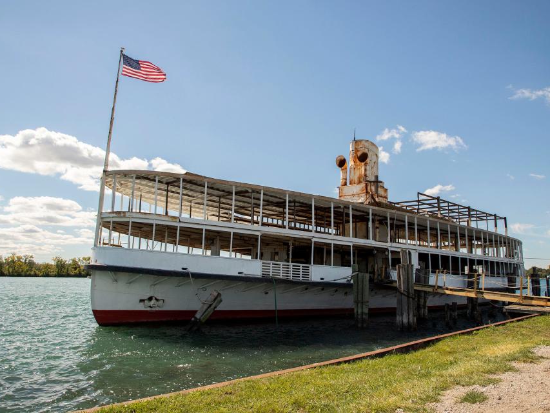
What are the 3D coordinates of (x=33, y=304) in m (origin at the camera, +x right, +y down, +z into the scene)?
(-18.15, 7.37, 29.48)

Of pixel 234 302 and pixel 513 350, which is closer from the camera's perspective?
pixel 513 350

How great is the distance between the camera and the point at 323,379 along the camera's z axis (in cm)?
713

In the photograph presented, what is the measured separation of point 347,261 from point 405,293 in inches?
337

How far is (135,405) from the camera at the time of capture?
20.0 feet

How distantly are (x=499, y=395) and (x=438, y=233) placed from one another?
2032cm

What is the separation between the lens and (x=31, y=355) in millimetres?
12200

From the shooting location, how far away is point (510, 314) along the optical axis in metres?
20.3

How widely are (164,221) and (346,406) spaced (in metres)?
11.8

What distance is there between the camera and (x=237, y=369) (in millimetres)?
10005

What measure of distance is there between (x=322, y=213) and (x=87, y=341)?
49.9 feet

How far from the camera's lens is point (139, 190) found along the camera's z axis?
60.5 feet

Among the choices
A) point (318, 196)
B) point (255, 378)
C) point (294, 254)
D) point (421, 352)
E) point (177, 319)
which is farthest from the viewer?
point (294, 254)

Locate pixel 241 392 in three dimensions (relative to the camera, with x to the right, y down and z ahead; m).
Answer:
(-0.56, 3.12, 6.49)

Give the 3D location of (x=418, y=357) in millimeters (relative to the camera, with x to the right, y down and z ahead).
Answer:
(3243, 3427, 8674)

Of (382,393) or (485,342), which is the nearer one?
(382,393)

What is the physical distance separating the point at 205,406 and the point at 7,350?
10609 millimetres

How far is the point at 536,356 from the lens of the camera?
26.1 ft

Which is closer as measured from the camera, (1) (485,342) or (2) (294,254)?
(1) (485,342)

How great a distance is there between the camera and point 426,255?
27.4 meters

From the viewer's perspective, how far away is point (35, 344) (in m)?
13.8

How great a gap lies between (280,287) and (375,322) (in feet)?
18.1

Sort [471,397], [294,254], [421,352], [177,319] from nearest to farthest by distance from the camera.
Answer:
[471,397], [421,352], [177,319], [294,254]
